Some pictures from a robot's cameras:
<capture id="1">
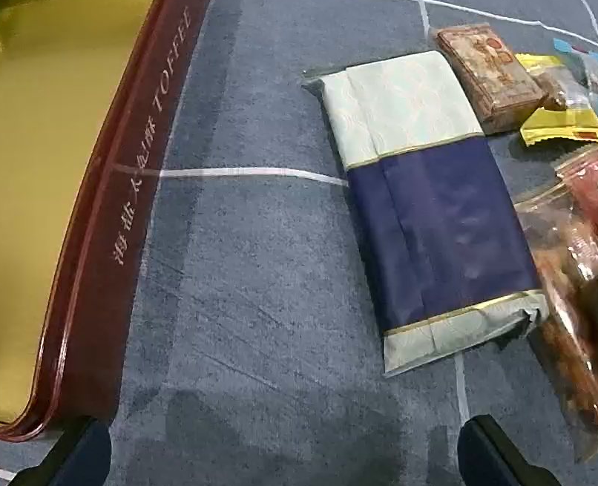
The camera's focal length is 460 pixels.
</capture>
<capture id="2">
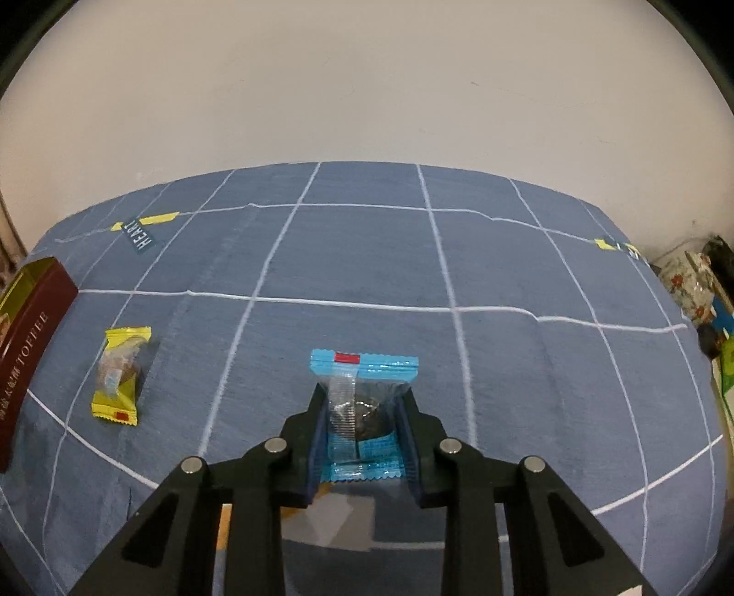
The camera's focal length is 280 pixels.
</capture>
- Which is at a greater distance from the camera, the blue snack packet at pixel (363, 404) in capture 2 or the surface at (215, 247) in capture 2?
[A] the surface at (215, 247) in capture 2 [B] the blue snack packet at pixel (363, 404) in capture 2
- [A]
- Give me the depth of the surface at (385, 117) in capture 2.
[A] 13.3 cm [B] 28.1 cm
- [B]
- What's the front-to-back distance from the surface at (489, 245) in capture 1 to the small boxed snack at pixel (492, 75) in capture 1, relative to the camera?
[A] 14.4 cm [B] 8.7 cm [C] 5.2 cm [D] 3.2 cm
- [D]
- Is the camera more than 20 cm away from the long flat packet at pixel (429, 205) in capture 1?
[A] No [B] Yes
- [A]
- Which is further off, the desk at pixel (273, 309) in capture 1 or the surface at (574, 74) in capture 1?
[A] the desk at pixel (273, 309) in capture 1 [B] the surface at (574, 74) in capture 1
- [B]
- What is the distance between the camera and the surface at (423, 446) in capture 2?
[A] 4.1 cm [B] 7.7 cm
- [B]
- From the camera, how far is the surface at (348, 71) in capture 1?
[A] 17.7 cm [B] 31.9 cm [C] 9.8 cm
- [A]
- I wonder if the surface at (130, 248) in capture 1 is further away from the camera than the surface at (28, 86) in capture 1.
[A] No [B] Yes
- [A]
